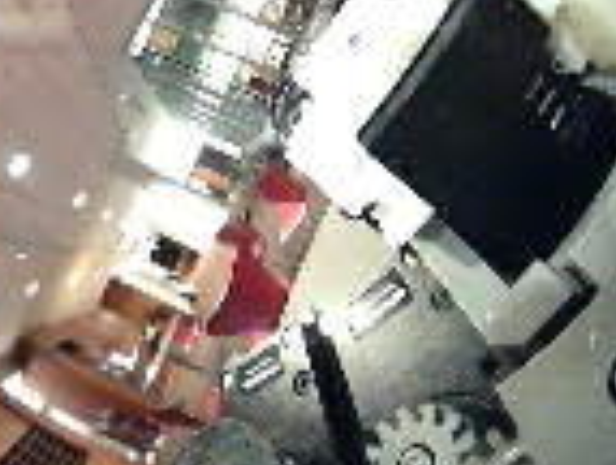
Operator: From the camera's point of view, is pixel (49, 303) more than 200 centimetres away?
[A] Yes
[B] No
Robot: [A] Yes
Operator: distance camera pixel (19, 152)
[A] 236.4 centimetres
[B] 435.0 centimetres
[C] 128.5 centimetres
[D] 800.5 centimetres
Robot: [A] 236.4 centimetres
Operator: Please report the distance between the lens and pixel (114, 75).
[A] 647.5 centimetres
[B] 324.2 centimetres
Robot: [B] 324.2 centimetres
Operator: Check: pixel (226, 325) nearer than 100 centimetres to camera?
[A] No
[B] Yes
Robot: [A] No
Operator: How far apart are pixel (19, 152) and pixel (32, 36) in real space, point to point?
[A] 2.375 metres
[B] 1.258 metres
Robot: [B] 1.258 metres
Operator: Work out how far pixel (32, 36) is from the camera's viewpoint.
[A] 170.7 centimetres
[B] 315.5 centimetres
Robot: [A] 170.7 centimetres
